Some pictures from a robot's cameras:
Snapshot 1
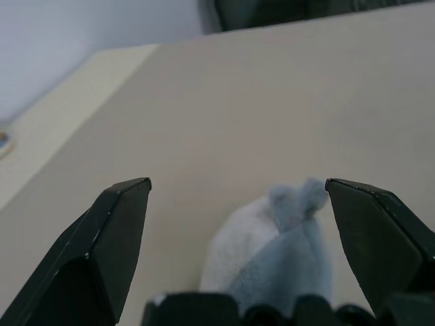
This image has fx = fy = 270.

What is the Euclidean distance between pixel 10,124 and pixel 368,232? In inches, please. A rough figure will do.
25in
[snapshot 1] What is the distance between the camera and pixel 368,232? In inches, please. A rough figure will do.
3in
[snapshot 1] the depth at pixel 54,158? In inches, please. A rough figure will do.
15in
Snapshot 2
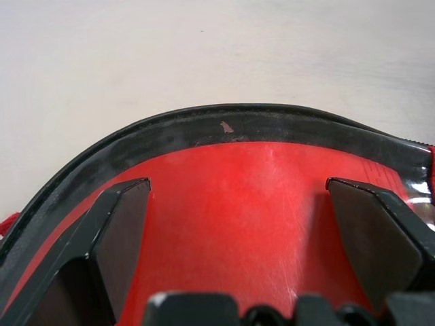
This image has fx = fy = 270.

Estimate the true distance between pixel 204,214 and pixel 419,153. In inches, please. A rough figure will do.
4in
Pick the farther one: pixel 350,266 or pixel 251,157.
pixel 251,157
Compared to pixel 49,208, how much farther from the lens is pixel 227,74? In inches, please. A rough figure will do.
3in
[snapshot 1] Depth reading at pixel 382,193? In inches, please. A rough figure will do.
3in
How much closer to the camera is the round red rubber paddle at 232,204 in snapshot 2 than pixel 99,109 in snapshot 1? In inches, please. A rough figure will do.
13in
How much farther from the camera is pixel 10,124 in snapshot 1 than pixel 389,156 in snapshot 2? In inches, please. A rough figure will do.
16in
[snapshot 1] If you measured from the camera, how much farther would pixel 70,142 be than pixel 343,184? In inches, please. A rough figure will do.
12in
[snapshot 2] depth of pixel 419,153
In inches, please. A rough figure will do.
4in
